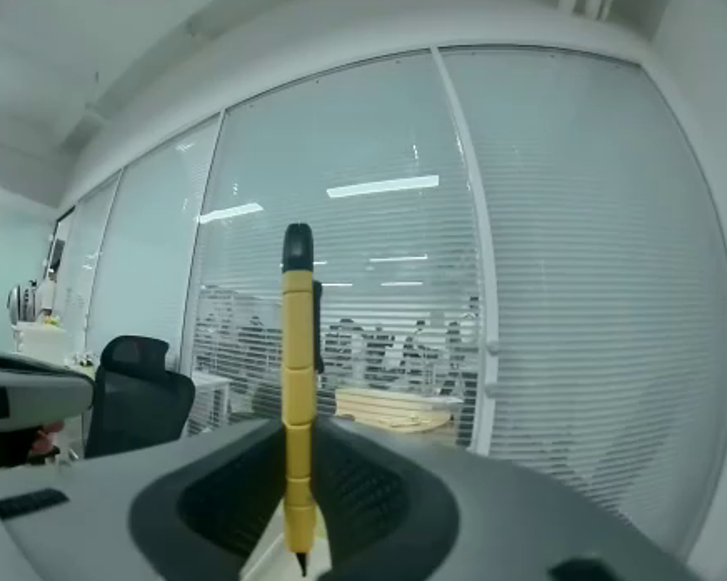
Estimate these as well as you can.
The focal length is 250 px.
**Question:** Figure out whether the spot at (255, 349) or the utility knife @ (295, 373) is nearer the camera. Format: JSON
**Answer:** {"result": "utility knife @ (295, 373)"}

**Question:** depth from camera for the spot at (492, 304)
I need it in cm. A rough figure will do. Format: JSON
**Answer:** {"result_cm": 66}

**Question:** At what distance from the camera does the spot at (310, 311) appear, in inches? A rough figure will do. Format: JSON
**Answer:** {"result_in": 4}

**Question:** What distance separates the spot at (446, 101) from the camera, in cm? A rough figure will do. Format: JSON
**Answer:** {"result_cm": 81}

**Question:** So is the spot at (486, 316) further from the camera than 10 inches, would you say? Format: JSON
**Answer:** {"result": true}

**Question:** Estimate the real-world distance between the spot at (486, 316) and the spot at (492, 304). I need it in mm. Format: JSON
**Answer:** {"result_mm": 35}

